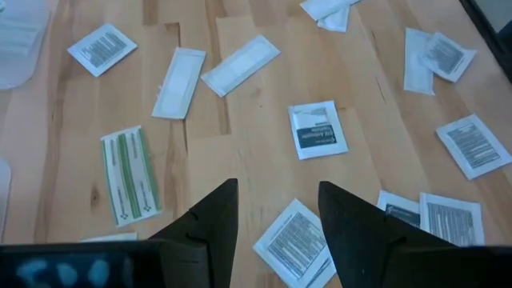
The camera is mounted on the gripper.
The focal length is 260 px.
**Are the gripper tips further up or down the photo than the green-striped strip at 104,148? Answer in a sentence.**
In the photo, the gripper tips appear further down.

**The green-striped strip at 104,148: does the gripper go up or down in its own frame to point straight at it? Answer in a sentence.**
For pointing at the green-striped strip at 104,148, the required vertical shift in the end effector's frame is down.

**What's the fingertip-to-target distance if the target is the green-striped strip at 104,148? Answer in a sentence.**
The straight-line distance between the gripper tips and the green-striped strip at 104,148 is 20.7 centimetres.

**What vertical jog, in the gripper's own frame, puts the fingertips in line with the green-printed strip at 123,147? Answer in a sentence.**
For the arm to point straight at the green-printed strip at 123,147, its up/down shift in the tool frame is 3.0 centimetres down.

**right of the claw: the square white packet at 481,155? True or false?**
true

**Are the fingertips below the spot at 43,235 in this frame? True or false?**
False.

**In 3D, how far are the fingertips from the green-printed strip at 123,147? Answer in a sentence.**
The gap between the jaw tips and the green-printed strip at 123,147 is about 19.4 centimetres.

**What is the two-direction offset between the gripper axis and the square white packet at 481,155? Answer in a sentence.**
To line the gripper up with the square white packet at 481,155 in its own frame, it should move 20.9 centimetres right and 3.9 centimetres down.

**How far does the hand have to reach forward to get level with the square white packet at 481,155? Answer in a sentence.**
Along the tool axis, the square white packet at 481,155 sits beyond the tool tip by 13.8 centimetres.

